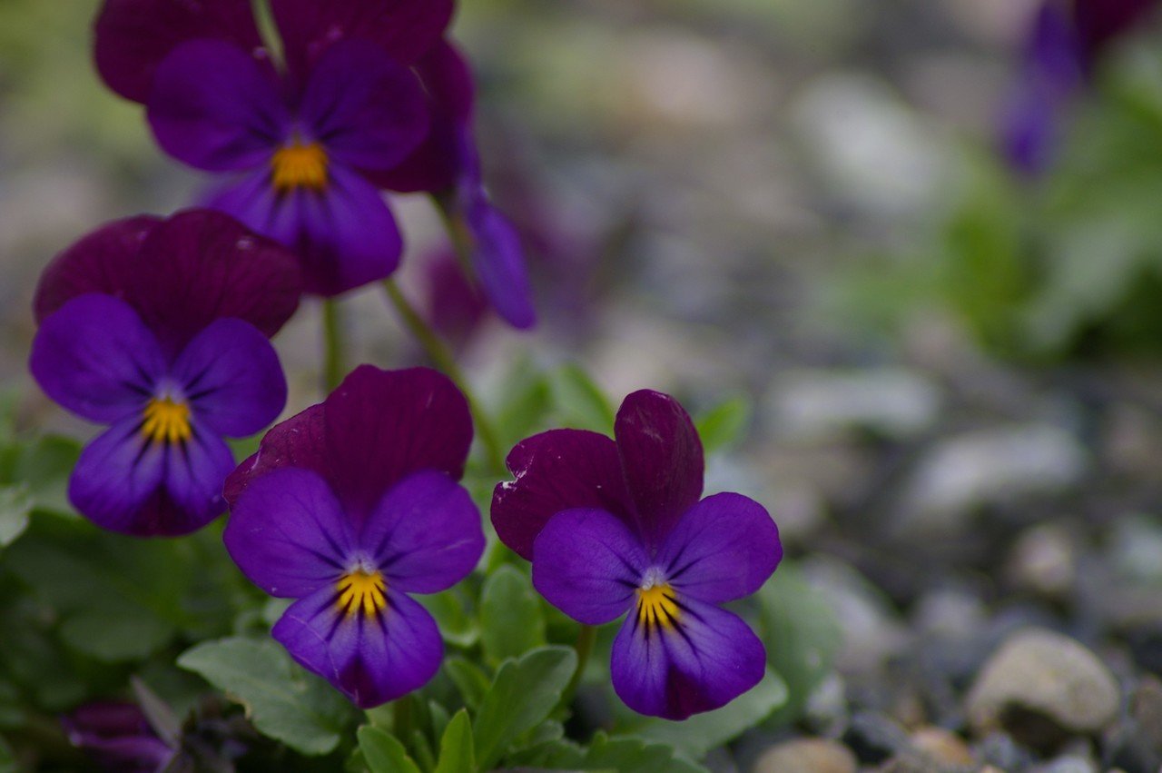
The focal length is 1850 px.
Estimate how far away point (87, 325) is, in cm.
18.3
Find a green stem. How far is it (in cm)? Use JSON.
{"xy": [448, 370], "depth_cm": 21.5}
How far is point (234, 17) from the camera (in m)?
0.19
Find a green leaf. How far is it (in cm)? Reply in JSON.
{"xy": [273, 690], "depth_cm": 18.9}
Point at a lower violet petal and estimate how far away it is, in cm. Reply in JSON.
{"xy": [363, 644], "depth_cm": 17.3}
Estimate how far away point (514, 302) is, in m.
0.21
